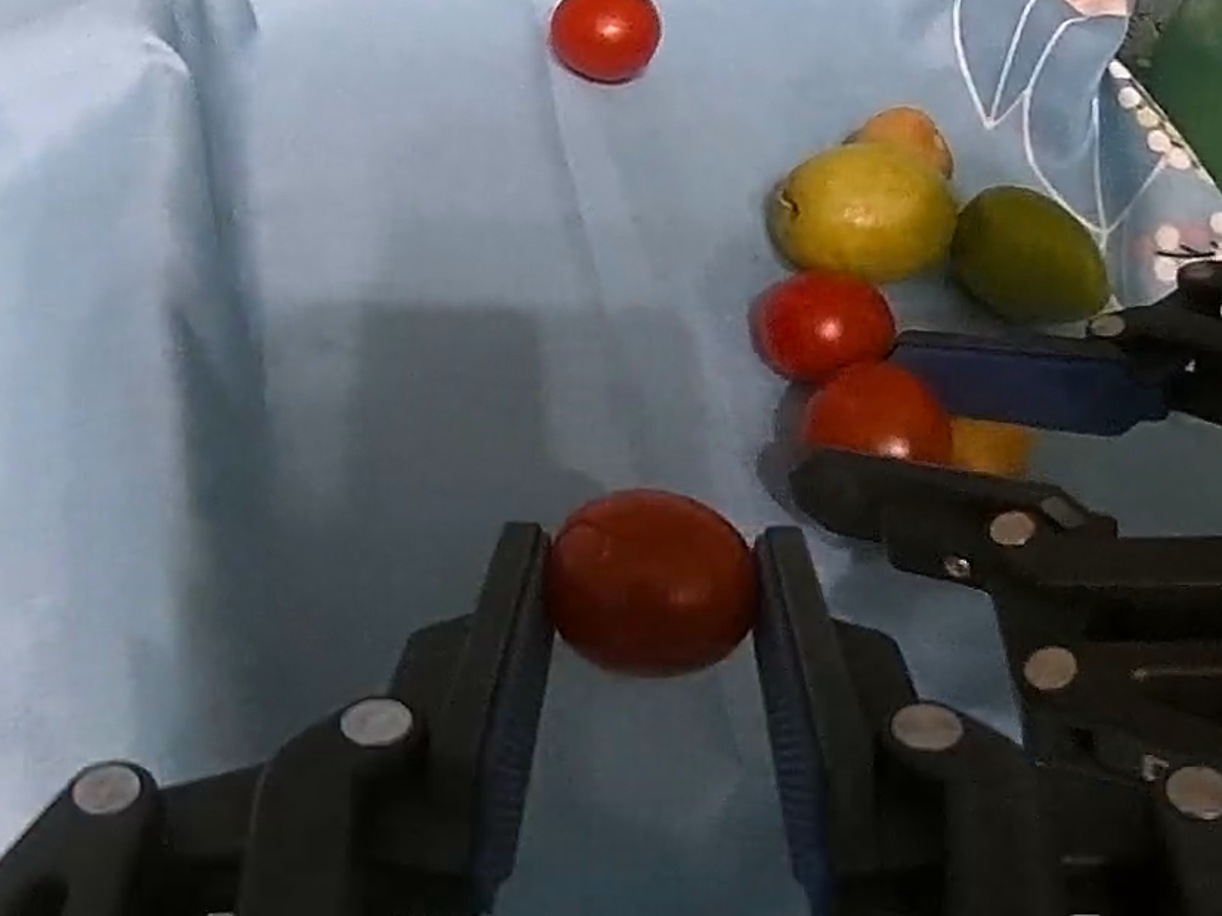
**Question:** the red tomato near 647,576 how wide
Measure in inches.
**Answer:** 1.0 in.

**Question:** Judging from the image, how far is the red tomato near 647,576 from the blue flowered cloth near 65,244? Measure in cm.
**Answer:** 13.1 cm.

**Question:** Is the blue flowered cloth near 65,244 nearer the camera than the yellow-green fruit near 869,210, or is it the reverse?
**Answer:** The blue flowered cloth.

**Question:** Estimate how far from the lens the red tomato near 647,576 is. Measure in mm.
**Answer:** 106 mm.

